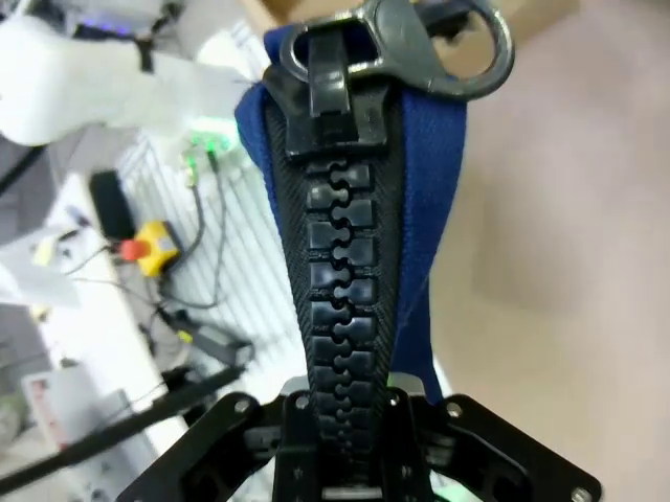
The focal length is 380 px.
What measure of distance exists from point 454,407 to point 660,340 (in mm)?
278

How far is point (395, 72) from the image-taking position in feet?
0.237

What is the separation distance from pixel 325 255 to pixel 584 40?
320 millimetres

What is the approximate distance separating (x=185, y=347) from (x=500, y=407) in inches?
22.74

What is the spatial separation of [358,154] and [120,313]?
707mm

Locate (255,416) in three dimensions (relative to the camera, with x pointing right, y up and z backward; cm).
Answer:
(-2.4, -4.7, -10.6)

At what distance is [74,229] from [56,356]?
0.452 meters

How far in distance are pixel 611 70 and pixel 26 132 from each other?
52.8 cm

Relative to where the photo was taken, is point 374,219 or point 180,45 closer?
point 374,219

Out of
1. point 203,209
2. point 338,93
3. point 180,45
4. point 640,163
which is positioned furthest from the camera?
point 180,45

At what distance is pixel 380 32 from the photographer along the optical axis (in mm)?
71

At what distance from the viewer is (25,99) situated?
249mm

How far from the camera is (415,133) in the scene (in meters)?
0.076

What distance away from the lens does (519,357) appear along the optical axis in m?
0.297

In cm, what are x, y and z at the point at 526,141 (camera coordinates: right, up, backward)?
(15.4, 9.5, -27.4)

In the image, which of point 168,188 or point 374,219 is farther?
point 168,188

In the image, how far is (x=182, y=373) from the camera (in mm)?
687

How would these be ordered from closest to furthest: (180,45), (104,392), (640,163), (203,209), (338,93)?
(338,93) → (640,163) → (203,209) → (104,392) → (180,45)

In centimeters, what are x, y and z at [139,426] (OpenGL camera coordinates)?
(-21.0, -17.9, -34.7)

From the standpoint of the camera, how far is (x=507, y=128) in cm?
28.0

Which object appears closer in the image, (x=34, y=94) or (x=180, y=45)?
(x=34, y=94)

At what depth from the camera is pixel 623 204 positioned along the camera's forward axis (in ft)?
0.792

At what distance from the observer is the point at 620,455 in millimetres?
254
